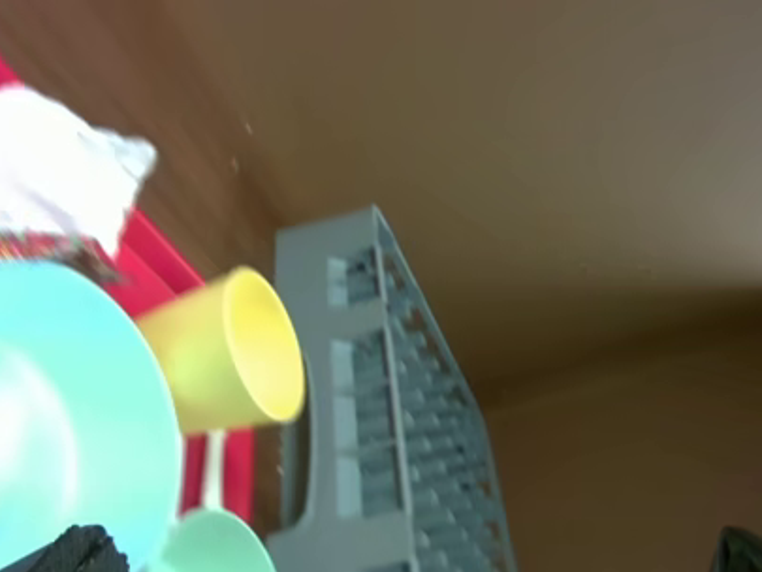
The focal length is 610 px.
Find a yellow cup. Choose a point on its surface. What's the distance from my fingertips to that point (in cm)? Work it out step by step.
Where the fingertips would meet: at (410, 556), depth ≈ 9.5 cm
Yellow cup: at (221, 337), depth ≈ 26.4 cm
Ahead = object depth - fingertip depth = 26.4 - 9.5 = 16.9 cm
Right of the fingertips ≈ -8.4 cm
Down from the fingertips ≈ -3.5 cm
Total distance = √(ahead² + right² + down²) = √(16.9² + (-8.4)² + (-3.5)²) = 19.2 cm
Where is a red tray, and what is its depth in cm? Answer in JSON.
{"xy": [158, 273], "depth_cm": 37.2}
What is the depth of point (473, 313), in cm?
93.7
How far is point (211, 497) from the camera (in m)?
0.353
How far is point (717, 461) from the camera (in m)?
0.941
